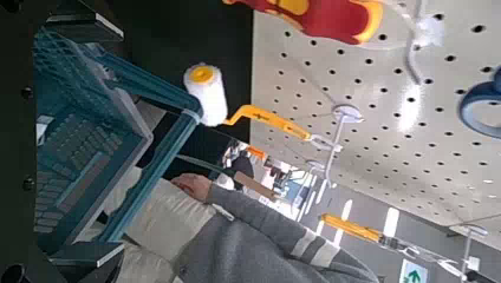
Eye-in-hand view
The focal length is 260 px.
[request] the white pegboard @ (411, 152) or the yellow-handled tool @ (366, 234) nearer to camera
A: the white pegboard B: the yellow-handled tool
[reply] A: the white pegboard
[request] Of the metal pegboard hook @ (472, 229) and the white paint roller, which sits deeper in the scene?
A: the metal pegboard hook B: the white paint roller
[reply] A: the metal pegboard hook
